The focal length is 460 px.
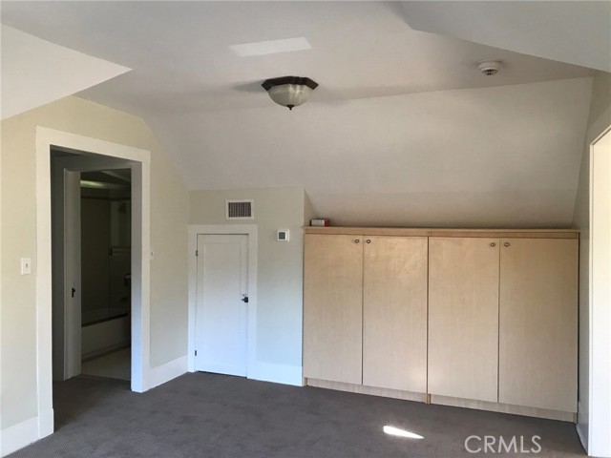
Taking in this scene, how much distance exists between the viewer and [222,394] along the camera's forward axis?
441 centimetres

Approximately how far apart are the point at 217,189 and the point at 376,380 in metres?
2.62

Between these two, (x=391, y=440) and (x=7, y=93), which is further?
(x=391, y=440)

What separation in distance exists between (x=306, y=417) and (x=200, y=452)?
39.1 inches

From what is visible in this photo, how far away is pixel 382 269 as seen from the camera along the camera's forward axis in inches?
174

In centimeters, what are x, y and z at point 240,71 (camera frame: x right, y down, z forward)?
(-44, -106, 304)

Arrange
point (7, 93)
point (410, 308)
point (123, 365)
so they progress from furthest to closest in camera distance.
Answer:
1. point (123, 365)
2. point (410, 308)
3. point (7, 93)

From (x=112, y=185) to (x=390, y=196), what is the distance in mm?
4318

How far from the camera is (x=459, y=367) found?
4152 millimetres

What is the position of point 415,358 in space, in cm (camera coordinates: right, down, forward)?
(104, 122, 430)

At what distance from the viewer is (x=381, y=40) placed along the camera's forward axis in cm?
250

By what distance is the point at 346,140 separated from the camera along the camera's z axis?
4.10m

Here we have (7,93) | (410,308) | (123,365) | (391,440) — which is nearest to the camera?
(7,93)

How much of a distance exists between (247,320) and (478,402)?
7.94ft

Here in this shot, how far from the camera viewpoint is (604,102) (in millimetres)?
2918

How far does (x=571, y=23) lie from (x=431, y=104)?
1934 mm

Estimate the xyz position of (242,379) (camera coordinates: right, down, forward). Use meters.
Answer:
(-0.68, 1.61, 4.88)

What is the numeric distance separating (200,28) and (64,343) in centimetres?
390

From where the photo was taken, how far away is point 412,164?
4.14 meters

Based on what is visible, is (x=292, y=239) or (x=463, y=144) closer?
(x=463, y=144)

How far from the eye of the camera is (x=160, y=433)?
3561 millimetres

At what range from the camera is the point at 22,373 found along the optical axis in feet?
10.8
